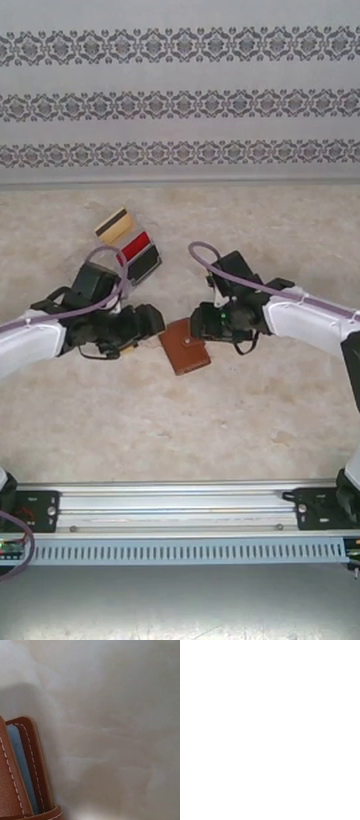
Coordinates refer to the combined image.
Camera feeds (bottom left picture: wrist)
Depth estimate for point 131,709, please. Measure in millimetres. No need to be exact. Leave out the unit. 111
Please estimate how far point 4,781 lies from point 53,696. Measure in millimetres. No need to be exact. Leave out the unit. 41
Tell me how far it is between point 46,774 and point 35,695. Measure in millimetres. No need to be exact. Leave out the unit. 34
how far away is point 3,668 from point 143,732
Measure in millimetres. No need to be exact. Leave out the unit. 65
Estimate depth: point 35,695. Measure in millimetres. No need to be exact. Leave out the unit. 118
Tell me the distance between the camera and point 3,668. Measure in millimetres. No need to be exact. Leave out the unit. 120
Would point 143,732 be more than 200 mm from the camera in this shot? Nope
